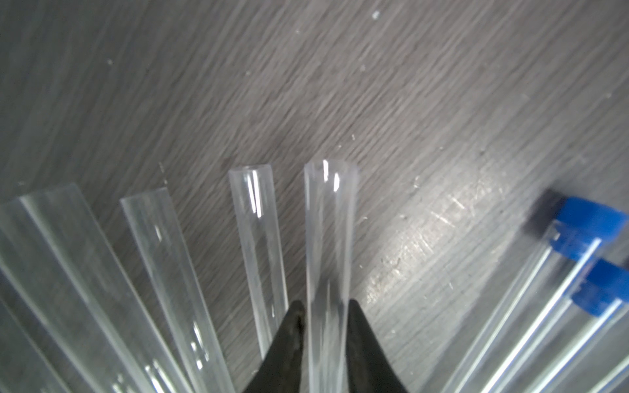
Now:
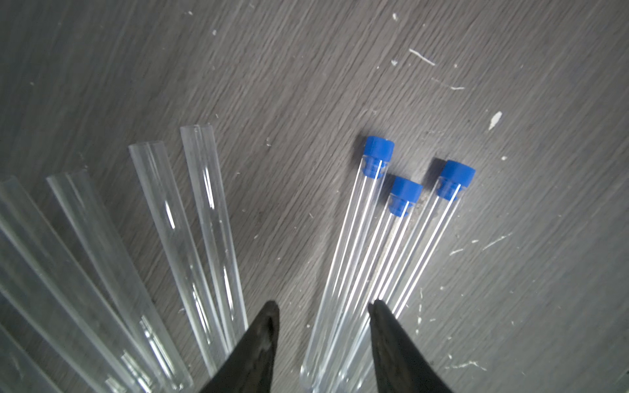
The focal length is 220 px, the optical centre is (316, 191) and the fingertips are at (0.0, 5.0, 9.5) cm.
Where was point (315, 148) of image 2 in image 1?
[480, 200]
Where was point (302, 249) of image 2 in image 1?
[426, 326]
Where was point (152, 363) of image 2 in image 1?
out of view
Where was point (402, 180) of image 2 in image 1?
[614, 268]
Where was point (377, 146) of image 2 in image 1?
[597, 217]
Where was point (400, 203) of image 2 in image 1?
[599, 297]
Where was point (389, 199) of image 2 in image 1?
[573, 284]
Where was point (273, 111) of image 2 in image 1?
[435, 141]
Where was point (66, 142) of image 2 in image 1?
[144, 147]
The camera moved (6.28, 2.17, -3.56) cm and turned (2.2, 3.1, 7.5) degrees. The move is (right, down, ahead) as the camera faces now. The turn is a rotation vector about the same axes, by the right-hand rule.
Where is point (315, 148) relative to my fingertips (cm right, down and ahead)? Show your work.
Same point in image 1: (480, 200)
Lens distortion: small
Corrected for the turn = (480, 200) rotated by (-2.2, -3.1, -7.5) degrees = (463, 188)
Parallax in x = 463 − 315 = 148 px
Pixels from centre = 463 − 316 = 147 px
Depth = (focal length × move right − pixels from centre × move ahead) ÷ parallax = (220 × 6.28 − 147 × (-3.56)) ÷ 148 = (1381.6 − (-523.32)) ÷ 148 = 1904.92 ÷ 148 = 12.9 cm
Right of the camera ≈ -0.1 cm
Down from the camera ≈ -2.3 cm
Offset = (right, down, depth) − fingertips = (-0.1, -2.3, 12.9) − (0.0, 5.0, 9.5) = (-0.1, -7.3, 3.4) cm
Between the fingers? no
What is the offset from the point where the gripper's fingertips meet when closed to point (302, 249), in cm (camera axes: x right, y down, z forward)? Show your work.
Same point in image 1: (426, 326)
Lens distortion: small
Corrected for the turn = (426, 326) rotated by (-2.2, -3.1, -7.5) degrees = (431, 319)
Parallax in x = 431 − 302 = 129 px
Pixels from centre = 431 − 316 = 115 px
Depth = (focal length × move right − pixels from centre × move ahead) ÷ parallax = (220 × 6.28 − 115 × (-3.56)) ÷ 129 = (1381.6 − (-409.4)) ÷ 129 = 1791 ÷ 129 = 13.9 cm
Right of the camera ≈ -0.9 cm
Down from the camera ≈ 3.4 cm
Offset = (right, down, depth) − fingertips = (-0.9, 3.4, 13.9) − (0.0, 5.0, 9.5) = (-0.9, -1.6, 4.4) cm
Between the fingers? no
